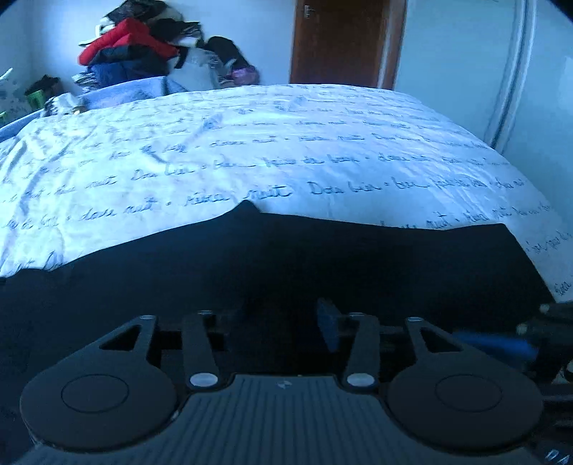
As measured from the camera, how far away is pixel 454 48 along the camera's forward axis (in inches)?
30.20

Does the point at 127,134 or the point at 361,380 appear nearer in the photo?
the point at 361,380

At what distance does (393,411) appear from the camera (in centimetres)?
4.9

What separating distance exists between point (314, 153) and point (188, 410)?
32.7 centimetres

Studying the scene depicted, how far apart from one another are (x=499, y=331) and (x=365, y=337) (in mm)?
157

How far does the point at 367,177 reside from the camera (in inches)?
11.68

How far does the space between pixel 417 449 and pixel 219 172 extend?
29.8 centimetres

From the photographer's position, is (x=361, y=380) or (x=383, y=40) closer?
(x=361, y=380)

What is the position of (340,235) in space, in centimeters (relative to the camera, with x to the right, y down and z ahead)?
(4.4, -0.6, 21.5)

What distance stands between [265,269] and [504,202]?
0.354m

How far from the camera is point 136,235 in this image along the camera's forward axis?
0.699ft

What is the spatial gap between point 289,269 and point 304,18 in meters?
2.508

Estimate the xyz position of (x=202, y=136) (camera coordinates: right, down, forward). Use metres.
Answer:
(-0.124, -0.159, 0.363)

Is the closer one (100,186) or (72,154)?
(100,186)

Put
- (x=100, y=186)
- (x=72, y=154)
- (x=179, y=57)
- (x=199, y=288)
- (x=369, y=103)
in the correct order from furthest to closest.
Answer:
(x=179, y=57) → (x=369, y=103) → (x=72, y=154) → (x=100, y=186) → (x=199, y=288)

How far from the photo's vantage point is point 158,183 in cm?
27.2

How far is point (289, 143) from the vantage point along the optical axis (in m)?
0.350

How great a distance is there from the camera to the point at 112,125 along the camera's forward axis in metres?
0.426

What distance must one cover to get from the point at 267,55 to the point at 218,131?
224.5 cm

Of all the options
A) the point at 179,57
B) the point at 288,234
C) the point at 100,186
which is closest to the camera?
the point at 288,234

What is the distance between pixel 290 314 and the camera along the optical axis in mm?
162

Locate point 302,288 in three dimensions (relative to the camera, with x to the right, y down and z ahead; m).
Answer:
(0.011, 0.030, 0.177)

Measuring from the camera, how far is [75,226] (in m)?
0.218
